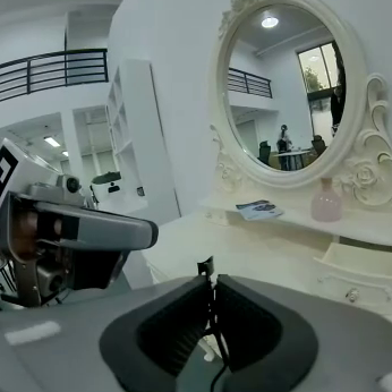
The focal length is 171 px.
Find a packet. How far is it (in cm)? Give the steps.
Location: (259, 208)
Endpoints: (239, 212), (279, 208)
Size in pixels = sqrt((279 - 239)**2 + (212 - 208)**2) = 40 px
Physical size ~ 12.6 cm
Depth = focal length * physical size / size in pixels = 171 * 12.6 / 40 = 53.9 cm
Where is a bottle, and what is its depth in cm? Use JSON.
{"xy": [326, 199], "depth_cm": 36.9}
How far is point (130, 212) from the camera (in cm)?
120.2
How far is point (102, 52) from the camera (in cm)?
255.8
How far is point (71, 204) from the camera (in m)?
0.156
